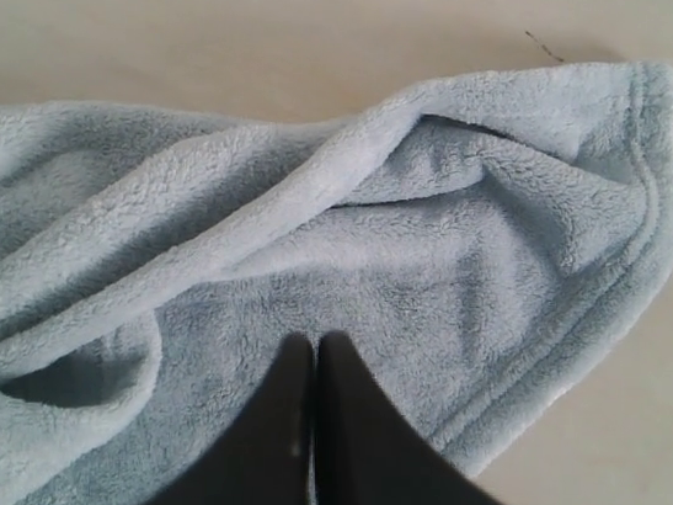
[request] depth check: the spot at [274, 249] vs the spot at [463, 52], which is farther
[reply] spot at [463, 52]
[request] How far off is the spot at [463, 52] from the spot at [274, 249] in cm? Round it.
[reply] 14
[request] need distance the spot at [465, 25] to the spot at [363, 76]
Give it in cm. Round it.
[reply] 6
